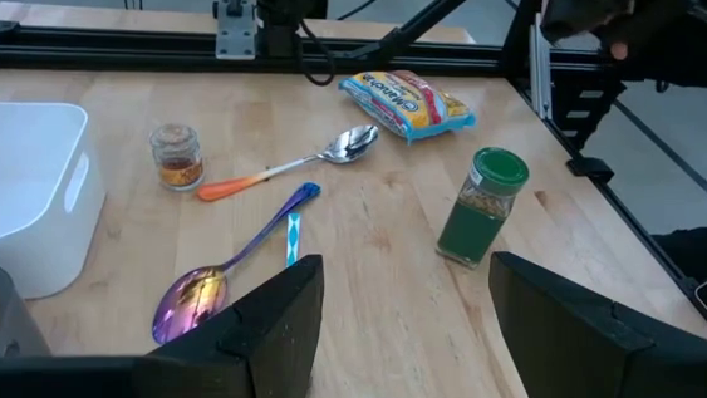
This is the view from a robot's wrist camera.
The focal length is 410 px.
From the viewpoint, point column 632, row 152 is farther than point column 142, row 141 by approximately 157.6 centimetres.
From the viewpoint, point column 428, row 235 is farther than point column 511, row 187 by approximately 9.3 centimetres.
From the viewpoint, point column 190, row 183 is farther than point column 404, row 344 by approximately 7.8 centimetres.
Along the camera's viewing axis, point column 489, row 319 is 33.9 centimetres out.
